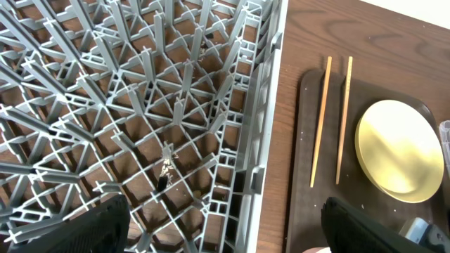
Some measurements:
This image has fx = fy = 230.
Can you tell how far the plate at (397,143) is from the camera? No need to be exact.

43cm

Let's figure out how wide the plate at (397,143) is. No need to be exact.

18cm

